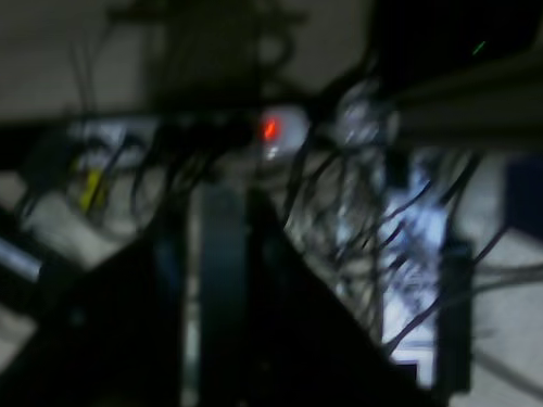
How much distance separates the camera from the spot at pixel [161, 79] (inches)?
21.5
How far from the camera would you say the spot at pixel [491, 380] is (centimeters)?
61.0
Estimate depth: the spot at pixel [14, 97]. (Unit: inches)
21.7
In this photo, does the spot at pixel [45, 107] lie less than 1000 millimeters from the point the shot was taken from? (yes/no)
Yes.
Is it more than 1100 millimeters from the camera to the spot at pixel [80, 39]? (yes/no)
No.
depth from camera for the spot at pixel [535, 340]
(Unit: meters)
0.608
